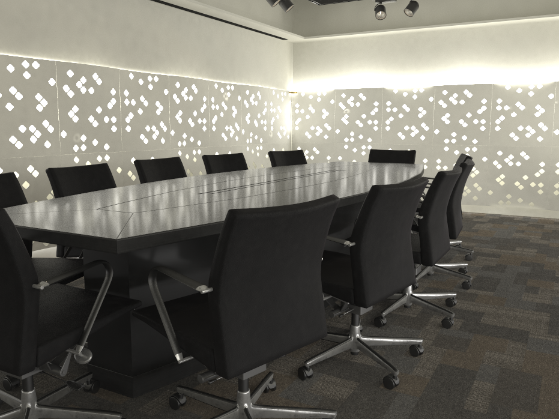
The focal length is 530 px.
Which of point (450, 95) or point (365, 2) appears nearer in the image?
point (450, 95)

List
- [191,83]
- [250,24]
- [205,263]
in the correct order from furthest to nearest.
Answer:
[250,24]
[191,83]
[205,263]

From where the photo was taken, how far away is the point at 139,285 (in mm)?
1860

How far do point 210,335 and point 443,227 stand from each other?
1.55 metres

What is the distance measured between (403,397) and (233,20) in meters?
4.39

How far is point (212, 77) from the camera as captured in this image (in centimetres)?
537

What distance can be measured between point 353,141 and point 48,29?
3.79 metres

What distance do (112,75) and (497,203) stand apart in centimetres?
414

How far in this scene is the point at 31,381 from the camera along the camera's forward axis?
1633 millimetres

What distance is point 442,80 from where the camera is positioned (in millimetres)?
6006

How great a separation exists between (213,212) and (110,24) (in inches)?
115

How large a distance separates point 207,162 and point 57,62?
4.08 feet

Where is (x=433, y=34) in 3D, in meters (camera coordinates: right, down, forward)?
(1.73, -1.97, 5.98)

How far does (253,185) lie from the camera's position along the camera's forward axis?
2.73m

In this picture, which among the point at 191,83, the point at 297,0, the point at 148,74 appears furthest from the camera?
the point at 297,0

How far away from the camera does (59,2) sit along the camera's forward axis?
12.2ft

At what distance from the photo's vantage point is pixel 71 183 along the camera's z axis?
8.83 ft

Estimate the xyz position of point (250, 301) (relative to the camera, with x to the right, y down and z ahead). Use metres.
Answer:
(-0.08, 0.24, 1.42)

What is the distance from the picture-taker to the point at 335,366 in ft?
7.05

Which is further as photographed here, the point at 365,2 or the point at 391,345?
the point at 365,2

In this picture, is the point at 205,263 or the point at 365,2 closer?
the point at 205,263

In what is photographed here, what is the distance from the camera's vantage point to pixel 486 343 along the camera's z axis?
238 cm

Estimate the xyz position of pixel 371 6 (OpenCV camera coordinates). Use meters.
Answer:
(1.09, -2.40, 6.27)
